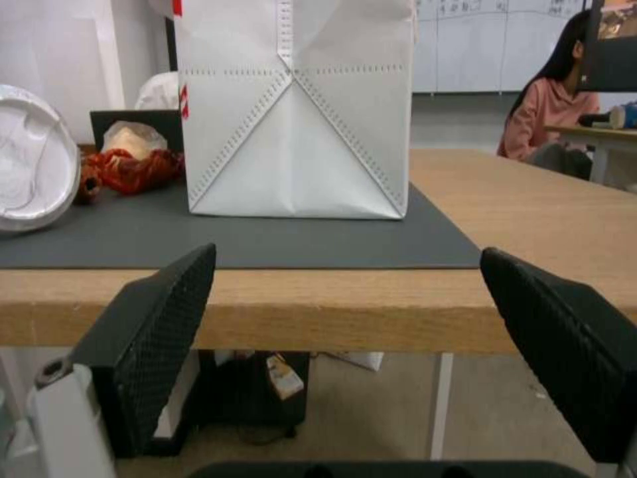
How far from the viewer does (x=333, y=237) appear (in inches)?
9.11

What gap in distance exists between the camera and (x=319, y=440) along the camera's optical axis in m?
1.073

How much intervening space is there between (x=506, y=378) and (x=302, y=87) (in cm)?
139.3

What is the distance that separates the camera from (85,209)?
31.7 cm

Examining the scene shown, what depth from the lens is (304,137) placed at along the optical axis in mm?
271

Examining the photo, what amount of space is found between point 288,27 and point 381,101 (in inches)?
3.40

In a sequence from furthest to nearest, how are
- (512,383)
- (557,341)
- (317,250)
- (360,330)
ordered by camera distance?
1. (512,383)
2. (317,250)
3. (360,330)
4. (557,341)

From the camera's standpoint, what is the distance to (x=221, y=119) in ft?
0.899

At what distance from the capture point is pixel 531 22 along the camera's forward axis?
225.7cm

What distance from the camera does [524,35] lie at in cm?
228.3

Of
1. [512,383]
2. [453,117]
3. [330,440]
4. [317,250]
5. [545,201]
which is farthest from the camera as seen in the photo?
[453,117]

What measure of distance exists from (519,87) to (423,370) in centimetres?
191.1

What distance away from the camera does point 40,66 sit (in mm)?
769

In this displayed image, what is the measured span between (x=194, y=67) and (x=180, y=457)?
103.5cm

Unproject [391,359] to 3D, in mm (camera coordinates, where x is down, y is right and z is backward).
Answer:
(397, 310, -1422)

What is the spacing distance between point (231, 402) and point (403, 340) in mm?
1081

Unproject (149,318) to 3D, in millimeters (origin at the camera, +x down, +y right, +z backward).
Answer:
(14, -41, -77)

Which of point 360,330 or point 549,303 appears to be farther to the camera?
point 360,330

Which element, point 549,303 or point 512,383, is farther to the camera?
point 512,383

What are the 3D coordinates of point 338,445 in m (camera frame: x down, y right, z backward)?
(0.510, 0.059, -1.058)

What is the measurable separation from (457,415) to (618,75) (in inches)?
38.63

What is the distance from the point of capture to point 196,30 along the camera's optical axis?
262 mm

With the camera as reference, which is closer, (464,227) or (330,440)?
(464,227)
